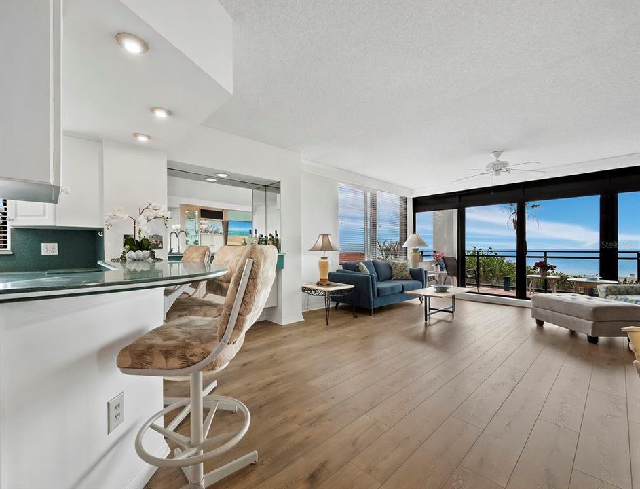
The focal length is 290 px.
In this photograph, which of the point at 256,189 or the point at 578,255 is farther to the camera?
the point at 578,255

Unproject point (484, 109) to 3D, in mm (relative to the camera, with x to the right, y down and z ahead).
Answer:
(1747, -1427, 3055)

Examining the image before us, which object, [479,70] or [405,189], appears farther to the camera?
[405,189]

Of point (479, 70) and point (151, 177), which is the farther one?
point (151, 177)

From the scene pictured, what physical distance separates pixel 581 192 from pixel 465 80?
166 inches

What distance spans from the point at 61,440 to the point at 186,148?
299 centimetres

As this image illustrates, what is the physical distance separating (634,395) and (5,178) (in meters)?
3.76

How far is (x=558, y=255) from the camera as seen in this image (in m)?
5.67

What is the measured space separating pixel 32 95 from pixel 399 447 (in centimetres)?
220

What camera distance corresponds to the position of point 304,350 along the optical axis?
308cm

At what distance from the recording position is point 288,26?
1.93 m

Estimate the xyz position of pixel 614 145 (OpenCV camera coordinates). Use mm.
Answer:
(4170, -1407, 4082)

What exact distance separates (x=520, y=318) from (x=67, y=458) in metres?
5.37

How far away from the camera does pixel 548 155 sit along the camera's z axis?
14.9 feet

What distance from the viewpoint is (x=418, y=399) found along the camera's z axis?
2.08m

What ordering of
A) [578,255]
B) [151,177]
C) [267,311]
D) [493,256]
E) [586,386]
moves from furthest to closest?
[493,256], [578,255], [267,311], [151,177], [586,386]

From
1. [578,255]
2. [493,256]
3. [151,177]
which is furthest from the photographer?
[493,256]

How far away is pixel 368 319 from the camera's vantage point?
4430 millimetres

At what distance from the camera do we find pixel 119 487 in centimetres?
122

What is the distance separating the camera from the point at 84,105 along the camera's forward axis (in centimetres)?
208

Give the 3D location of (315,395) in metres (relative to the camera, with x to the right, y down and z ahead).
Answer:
(-0.03, 1.13, 2.15)

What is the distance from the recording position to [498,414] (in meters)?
1.89

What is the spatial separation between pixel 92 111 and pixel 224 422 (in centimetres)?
242
